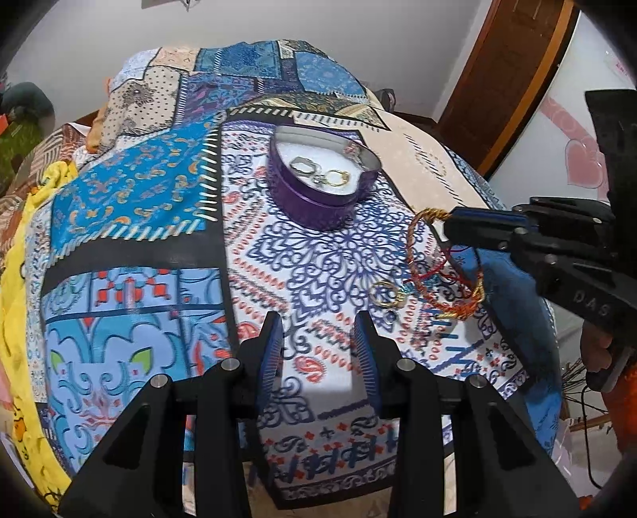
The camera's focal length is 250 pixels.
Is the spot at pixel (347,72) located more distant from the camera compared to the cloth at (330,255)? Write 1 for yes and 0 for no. 1
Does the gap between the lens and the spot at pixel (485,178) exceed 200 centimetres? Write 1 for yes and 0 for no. 0
